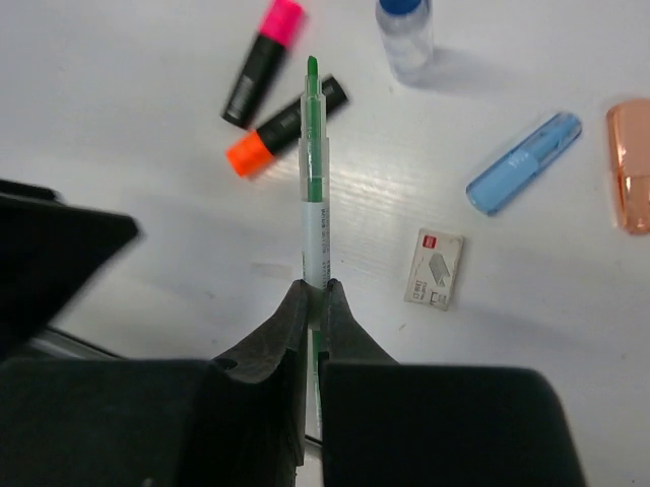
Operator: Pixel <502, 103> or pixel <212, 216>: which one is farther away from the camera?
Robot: Pixel <212, 216>.
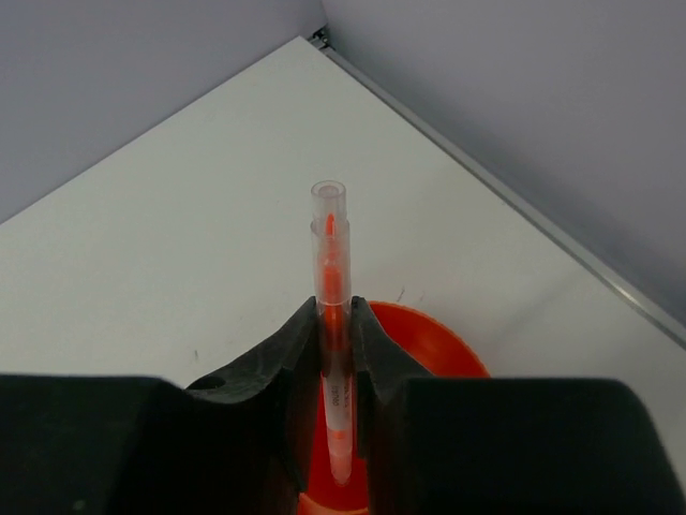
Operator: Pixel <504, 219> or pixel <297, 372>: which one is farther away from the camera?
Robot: Pixel <504, 219>.
